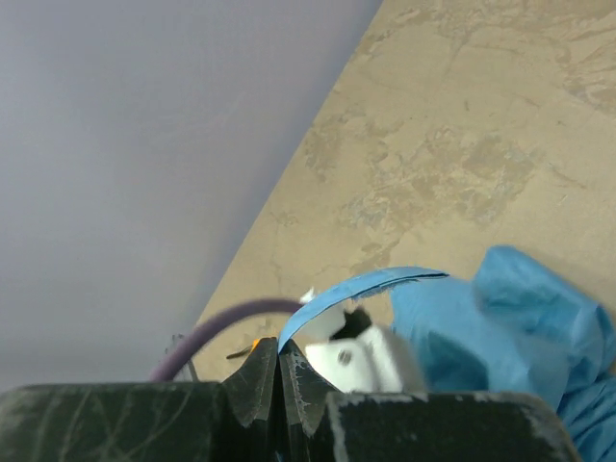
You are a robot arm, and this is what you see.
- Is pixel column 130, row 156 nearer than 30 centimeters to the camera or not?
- no
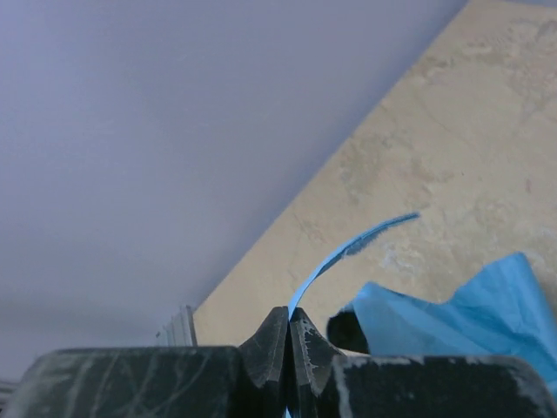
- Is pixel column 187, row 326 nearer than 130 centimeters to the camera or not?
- yes
